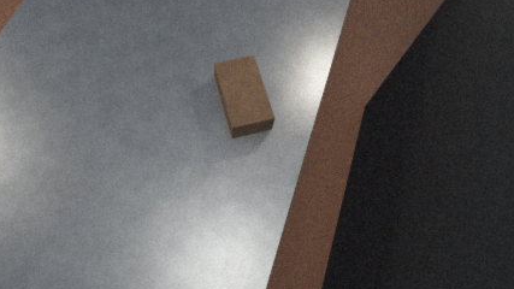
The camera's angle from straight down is 22 deg.
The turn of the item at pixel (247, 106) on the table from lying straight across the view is 74 deg.
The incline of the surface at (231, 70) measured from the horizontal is 0 deg.
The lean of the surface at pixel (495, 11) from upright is 0 deg.
